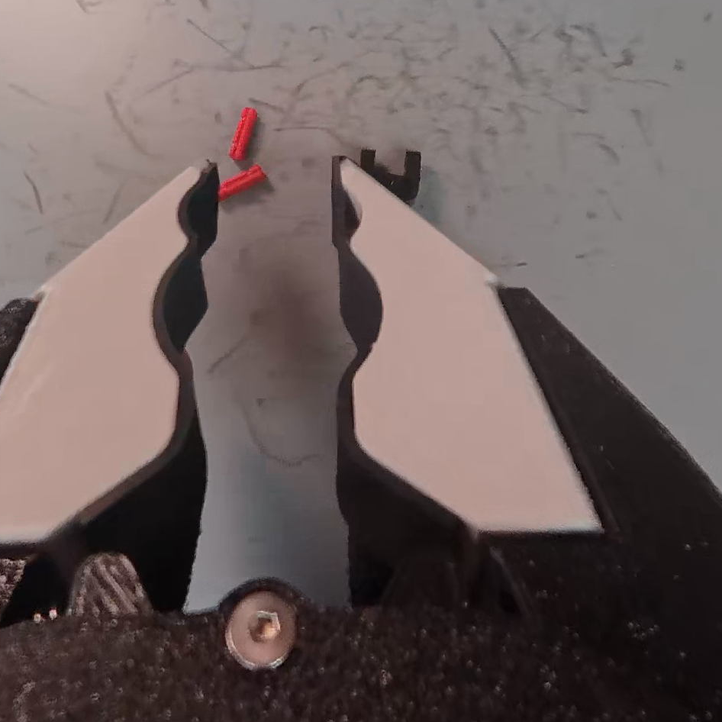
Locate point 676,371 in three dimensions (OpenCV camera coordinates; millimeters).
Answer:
(76, -1, 166)

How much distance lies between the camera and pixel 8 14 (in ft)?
0.536

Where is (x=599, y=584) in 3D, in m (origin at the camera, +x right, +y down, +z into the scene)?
(0.022, 0.020, 0.068)

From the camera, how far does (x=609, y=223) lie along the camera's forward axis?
0.167 m

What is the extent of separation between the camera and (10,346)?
3.21 inches

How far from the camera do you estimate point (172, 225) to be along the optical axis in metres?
0.104

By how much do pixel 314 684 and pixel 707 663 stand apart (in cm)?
3.5

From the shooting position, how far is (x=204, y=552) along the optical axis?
165mm

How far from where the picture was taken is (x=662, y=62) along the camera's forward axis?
0.547 feet

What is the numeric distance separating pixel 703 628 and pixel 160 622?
0.159 feet

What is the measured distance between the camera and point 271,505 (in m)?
0.165

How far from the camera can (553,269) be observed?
166 millimetres

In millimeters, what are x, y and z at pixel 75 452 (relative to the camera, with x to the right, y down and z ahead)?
(-33, 10, 71)

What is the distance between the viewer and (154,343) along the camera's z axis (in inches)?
3.30
